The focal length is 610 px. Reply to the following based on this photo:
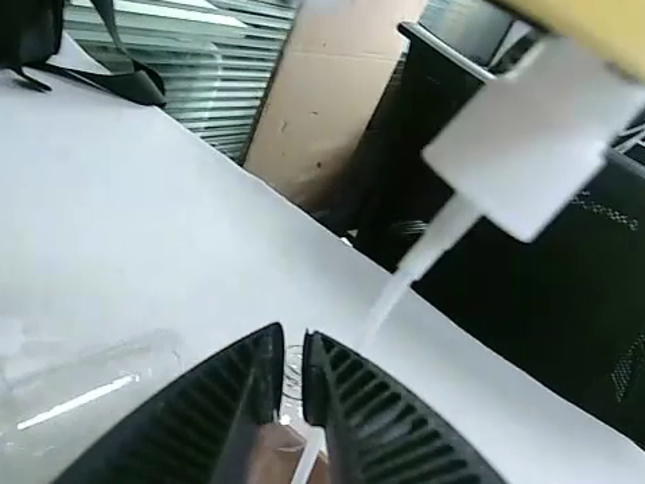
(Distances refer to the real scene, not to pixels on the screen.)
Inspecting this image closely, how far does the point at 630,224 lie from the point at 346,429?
43.6 centimetres

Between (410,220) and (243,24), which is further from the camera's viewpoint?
(243,24)

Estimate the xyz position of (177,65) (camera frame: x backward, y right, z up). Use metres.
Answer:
(-1.135, -0.269, 0.326)

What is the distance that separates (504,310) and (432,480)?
53.5 centimetres

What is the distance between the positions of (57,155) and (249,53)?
762 millimetres

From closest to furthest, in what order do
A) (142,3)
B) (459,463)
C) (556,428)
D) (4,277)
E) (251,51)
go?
(459,463) < (4,277) < (556,428) < (142,3) < (251,51)

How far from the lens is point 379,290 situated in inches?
20.76

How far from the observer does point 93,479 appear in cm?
8.6

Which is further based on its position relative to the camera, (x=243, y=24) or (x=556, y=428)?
(x=243, y=24)

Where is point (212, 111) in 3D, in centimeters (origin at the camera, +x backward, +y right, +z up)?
(-124.4, -22.5, 26.6)

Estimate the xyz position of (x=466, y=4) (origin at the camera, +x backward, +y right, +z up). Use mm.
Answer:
(-1843, 433, 712)

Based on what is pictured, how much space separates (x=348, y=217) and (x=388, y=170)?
52.03 inches

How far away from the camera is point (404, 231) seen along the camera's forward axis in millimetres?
669

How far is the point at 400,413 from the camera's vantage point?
0.342 ft

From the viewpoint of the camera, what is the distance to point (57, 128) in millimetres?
550

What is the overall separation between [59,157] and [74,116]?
9.0 centimetres

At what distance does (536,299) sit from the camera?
569mm

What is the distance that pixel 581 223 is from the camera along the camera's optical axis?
498 millimetres

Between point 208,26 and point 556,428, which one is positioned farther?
point 208,26

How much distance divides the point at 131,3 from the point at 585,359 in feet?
2.765

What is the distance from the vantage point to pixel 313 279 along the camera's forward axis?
0.501 m

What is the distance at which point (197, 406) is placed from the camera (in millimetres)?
105

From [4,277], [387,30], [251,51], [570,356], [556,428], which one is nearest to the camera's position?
[4,277]
